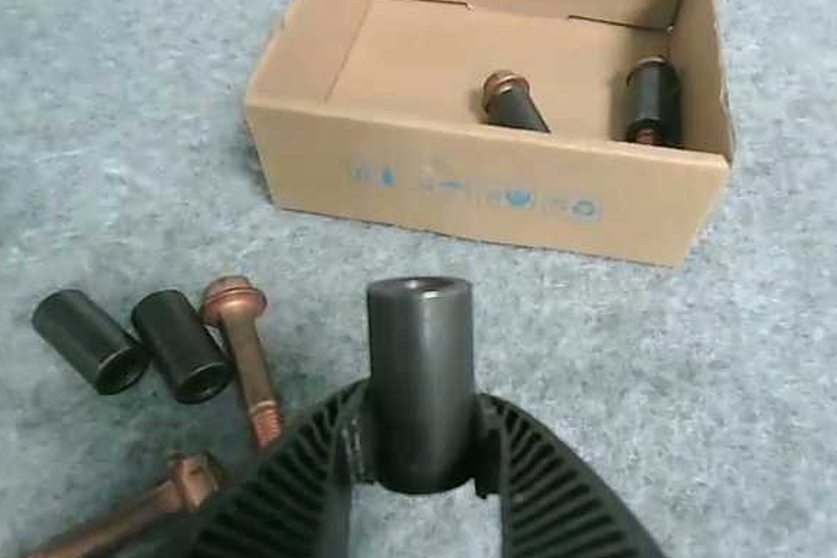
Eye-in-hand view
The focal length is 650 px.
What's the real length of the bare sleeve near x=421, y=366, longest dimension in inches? About 1.5in
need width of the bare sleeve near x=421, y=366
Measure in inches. About 0.7in
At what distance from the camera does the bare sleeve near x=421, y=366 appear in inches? About 4.4in
